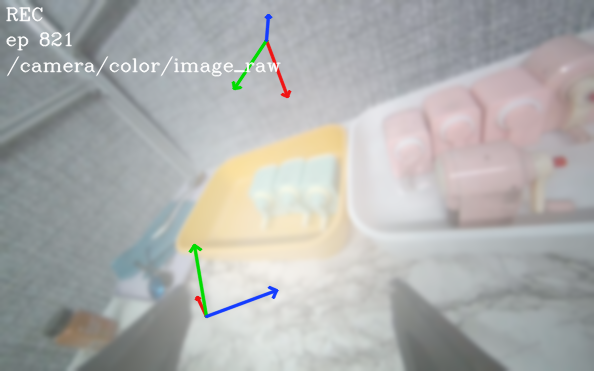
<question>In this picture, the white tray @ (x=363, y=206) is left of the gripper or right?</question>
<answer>right</answer>
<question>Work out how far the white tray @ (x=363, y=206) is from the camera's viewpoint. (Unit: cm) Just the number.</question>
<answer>29.7</answer>
